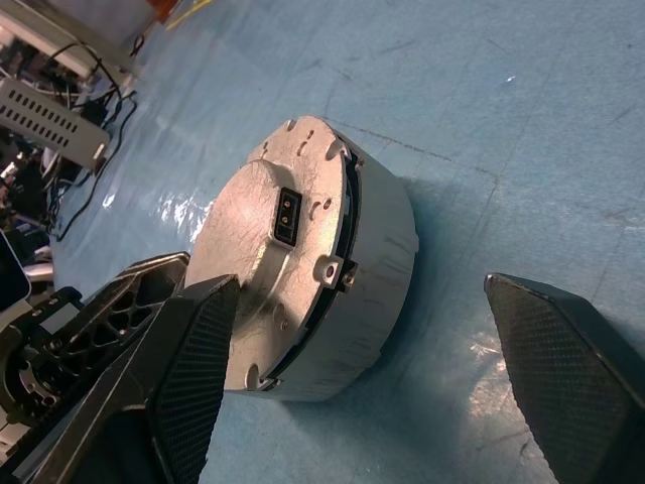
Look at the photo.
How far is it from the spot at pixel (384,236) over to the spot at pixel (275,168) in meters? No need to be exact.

0.04 m

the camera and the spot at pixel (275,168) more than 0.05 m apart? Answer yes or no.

yes

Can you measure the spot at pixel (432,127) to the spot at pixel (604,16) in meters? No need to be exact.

0.06 m

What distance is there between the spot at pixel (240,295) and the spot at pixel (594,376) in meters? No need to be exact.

0.08 m

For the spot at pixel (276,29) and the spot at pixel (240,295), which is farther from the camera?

the spot at pixel (276,29)

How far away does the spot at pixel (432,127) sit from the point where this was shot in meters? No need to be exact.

0.15 m

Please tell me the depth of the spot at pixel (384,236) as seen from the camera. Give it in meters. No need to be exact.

0.11 m

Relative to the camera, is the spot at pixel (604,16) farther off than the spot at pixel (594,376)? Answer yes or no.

yes

